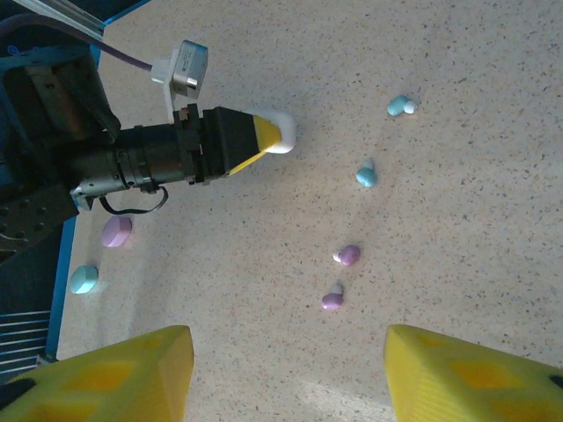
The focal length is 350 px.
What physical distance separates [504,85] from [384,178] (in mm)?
128

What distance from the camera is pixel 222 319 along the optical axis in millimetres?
443

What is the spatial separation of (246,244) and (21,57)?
11.13 inches

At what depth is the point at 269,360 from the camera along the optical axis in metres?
0.39

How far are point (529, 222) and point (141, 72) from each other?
0.65m

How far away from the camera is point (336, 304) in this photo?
0.35m

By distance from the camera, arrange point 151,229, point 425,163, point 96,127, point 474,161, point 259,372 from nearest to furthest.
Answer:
point 96,127 → point 474,161 → point 425,163 → point 259,372 → point 151,229

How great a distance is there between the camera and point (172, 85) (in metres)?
0.32

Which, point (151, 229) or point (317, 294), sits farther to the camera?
point (151, 229)

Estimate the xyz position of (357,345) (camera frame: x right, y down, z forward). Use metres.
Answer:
(0.074, 0.130, 0.339)

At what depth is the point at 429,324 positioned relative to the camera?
1.002 ft

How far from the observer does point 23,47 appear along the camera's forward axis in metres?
0.69

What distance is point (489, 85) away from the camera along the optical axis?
0.996 ft

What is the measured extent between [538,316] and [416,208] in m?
0.13

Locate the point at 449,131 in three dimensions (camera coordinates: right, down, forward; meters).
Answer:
(0.154, -0.077, 0.318)

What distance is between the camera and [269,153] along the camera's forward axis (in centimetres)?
43.6

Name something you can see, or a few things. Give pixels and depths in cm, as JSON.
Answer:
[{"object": "purple earbuds", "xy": [348, 254], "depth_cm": 34.5}]

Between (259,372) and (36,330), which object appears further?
(36,330)
